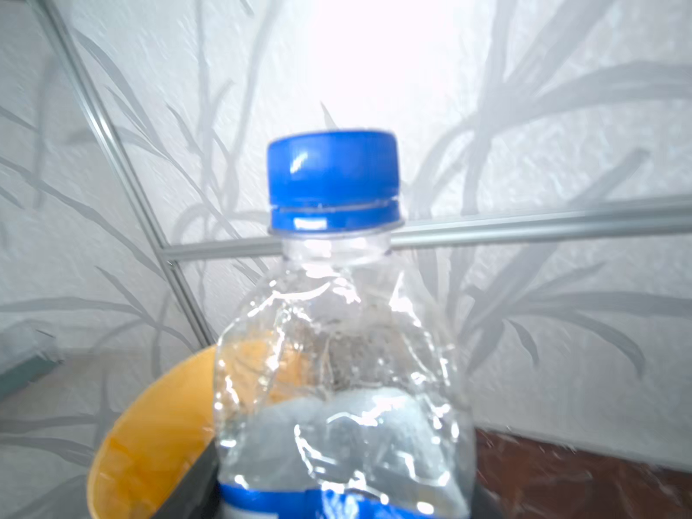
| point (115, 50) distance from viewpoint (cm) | 56 |
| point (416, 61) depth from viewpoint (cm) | 39 |
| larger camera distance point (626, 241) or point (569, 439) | point (569, 439) |
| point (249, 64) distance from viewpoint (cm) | 48 |
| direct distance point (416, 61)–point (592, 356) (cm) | 48 |
